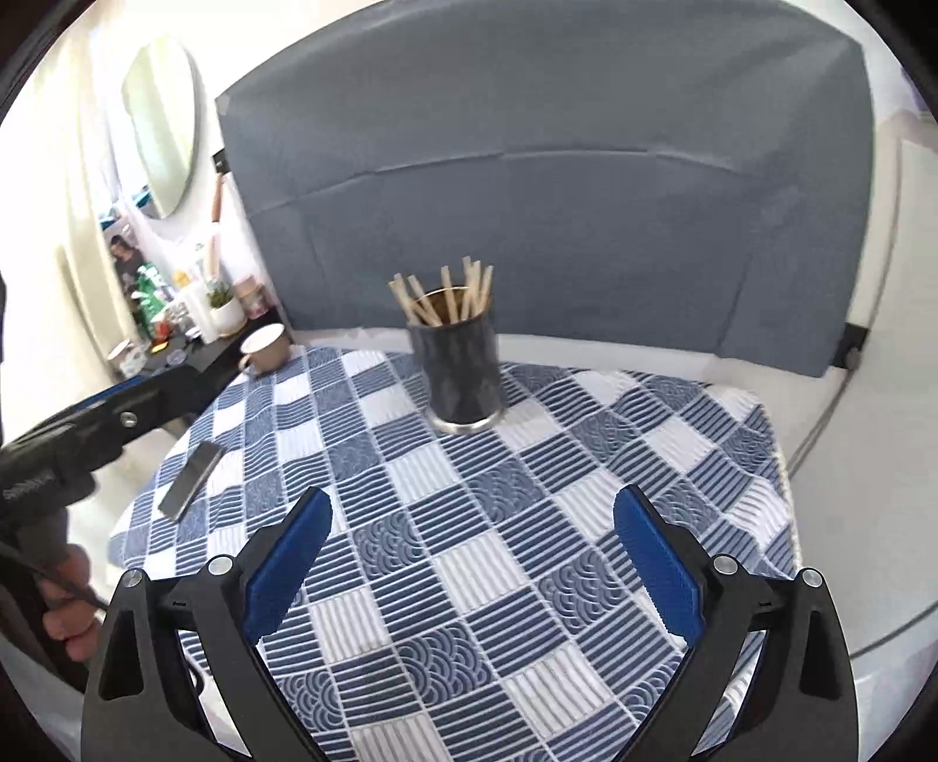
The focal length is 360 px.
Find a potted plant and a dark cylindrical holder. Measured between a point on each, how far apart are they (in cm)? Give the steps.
Potted plant: at (229, 318), depth ≈ 69.1 cm
Dark cylindrical holder: at (457, 358), depth ≈ 40.7 cm
Offset in the image plane ≈ 55.4 cm
Depth offset = 69.1 − 40.7 = 28.4 cm
Straight-line distance = √(offset in the image plane² + depth offset²) = √(55.4² + 28.4²) = 62.3 cm
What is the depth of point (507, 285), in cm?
55.6
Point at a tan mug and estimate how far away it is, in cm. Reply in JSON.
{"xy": [265, 350], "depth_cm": 63.5}
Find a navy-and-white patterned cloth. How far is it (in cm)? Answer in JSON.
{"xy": [473, 612], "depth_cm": 29.5}
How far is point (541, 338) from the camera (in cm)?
60.2
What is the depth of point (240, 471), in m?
0.470
